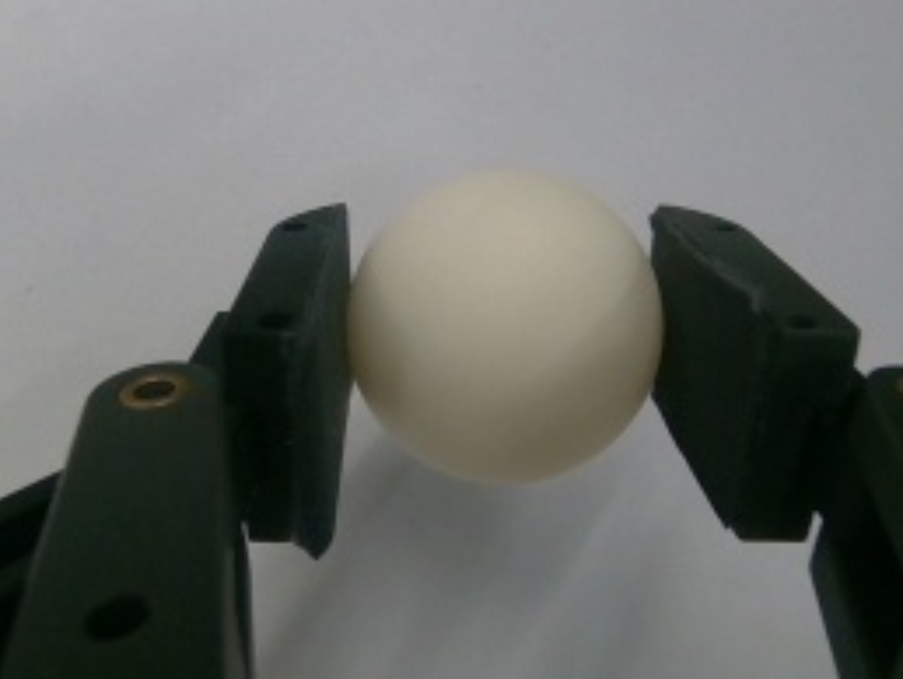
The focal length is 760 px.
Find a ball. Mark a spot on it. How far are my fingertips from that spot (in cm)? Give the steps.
Where the fingertips would meet: at (483, 302), depth ~ 10.8 cm
Ball: at (505, 323), depth ~ 8.7 cm
Forward = object depth - fingertip depth = 8.7 - 10.8 = -2.1 cm
Right of the fingertips ~ 0.2 cm
Down from the fingertips ~ 0.3 cm
Straight-line distance = sqrt(forward**2 + right**2 + down**2) = sqrt((-2.1)**2 + 0.2**2 + 0.3**2) = 2.1 cm
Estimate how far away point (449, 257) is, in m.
0.09
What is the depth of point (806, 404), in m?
0.08
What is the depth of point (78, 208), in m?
0.15
